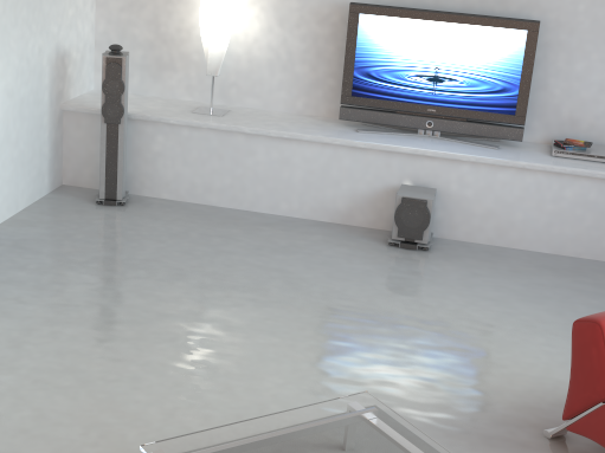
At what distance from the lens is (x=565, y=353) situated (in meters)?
5.92

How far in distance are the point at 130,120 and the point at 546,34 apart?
3123 mm

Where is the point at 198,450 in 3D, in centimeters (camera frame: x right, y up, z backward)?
(-40, -87, -407)

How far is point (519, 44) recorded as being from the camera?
24.5ft

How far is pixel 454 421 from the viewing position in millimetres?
5063

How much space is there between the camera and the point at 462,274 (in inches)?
274

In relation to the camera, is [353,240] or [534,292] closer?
[534,292]

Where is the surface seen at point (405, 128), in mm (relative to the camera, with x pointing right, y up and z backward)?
(783, 748, -8013)

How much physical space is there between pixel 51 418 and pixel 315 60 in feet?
13.5

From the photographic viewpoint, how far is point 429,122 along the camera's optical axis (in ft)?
25.5

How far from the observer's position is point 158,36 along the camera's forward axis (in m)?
8.25

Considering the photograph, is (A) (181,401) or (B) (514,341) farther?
(B) (514,341)

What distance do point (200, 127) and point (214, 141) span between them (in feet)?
0.51

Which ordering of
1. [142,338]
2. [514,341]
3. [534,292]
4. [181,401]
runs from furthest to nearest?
[534,292]
[514,341]
[142,338]
[181,401]

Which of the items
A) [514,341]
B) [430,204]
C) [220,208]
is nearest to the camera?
[514,341]

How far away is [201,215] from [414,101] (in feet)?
5.84

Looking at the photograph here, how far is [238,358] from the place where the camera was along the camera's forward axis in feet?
18.1

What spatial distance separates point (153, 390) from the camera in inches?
201

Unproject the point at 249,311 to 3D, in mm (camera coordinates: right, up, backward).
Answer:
(-311, -495, -6101)

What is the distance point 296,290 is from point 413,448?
92.8 inches

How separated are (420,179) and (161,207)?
1.92 metres

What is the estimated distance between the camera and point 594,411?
467cm
